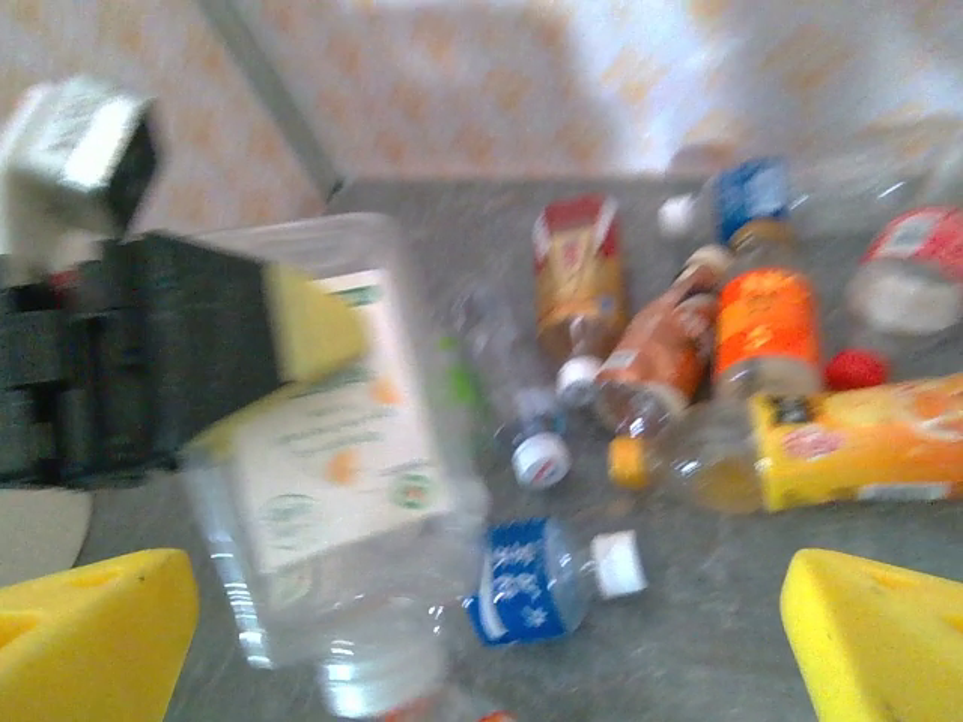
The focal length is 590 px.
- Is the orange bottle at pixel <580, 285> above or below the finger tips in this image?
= above
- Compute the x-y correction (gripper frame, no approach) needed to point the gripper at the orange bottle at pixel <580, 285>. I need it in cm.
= 6.5 right / 6.5 down
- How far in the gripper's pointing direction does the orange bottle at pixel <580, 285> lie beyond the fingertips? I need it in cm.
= 32.8
